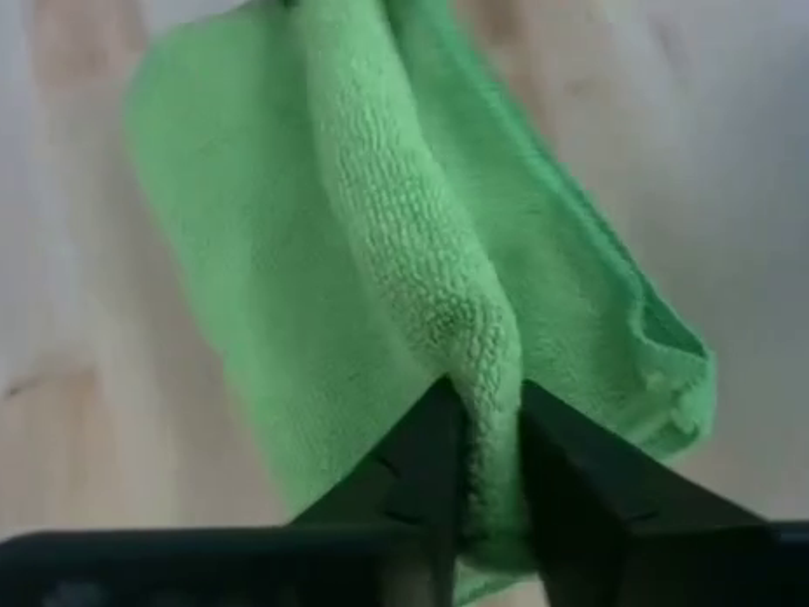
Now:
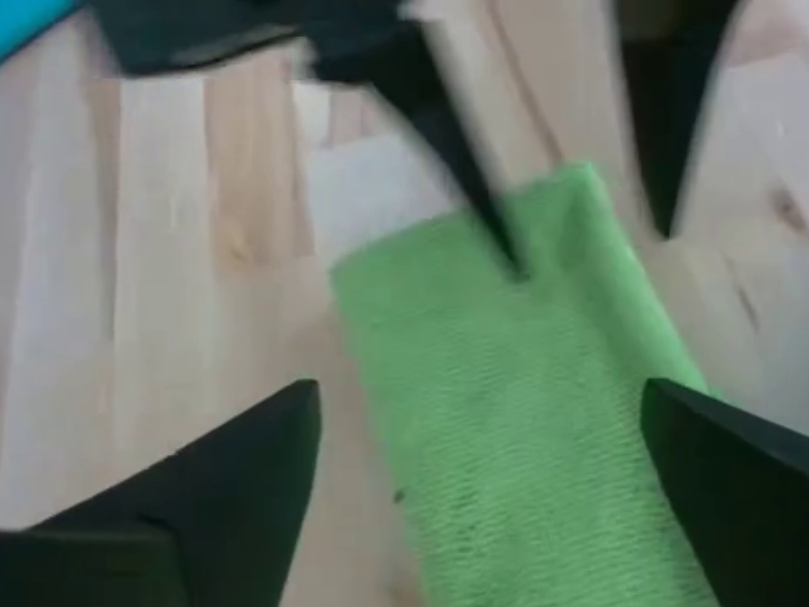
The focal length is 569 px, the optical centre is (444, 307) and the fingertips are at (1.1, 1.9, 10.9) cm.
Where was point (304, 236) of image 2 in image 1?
[136, 24]
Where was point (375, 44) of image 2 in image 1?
out of view
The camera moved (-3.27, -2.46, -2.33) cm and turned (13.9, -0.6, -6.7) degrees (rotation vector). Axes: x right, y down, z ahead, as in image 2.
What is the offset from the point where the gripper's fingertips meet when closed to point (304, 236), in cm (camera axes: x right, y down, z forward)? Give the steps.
Same point in image 1: (136, 24)
Lens distortion: small
With the camera's turn undone = (136, 24) rotated by (-13.9, 0.6, 6.7) degrees = (195, 152)
Disparity in x = 195 - 304 = -109 px
Pixels from centre = 195 - 444 = -249 px
Depth = (focal length · move right - pixels from centre · move ahead) / disparity = (569 · (-3.27) - (-249) · (-2.33)) / (-109) = (-1860.63 - 580.17) / (-109) = -2440.8 / (-109) = 22.4 cm
Right of the camera = (x - centre x) · depth / focal length = (304 - 444) · 22.4 / 569 = -5.5 cm
Down from the camera = (y - centre y) · depth / focal length = (236 - 307) · 22.4 / 569 = -2.8 cm
Offset = (right, down, depth) - fingertips = (-5.5, -2.8, 22.4) - (1.1, 1.9, 10.9) = (-6.6, -4.7, 11.5) cm
Would closing now pinch that exact spot? no
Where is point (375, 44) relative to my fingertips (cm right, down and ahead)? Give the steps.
Same point in image 1: out of view, so can't triangulate
Depth ≈ 11.9 cm
Right of the camera = (x - centre x) · depth / focal length = (375 - 444) · 11.9 / 569 = -1.4 cm
Down from the camera = (y - centre y) · depth / focal length = (44 - 307) · 11.9 / 569 = -5.5 cm
Offset = (right, down, depth) - fingertips = (-1.4, -5.5, 11.9) - (1.1, 1.9, 10.9) = (-2.5, -7.4, 1.0) cm
Would closing now pinch that exact spot? no
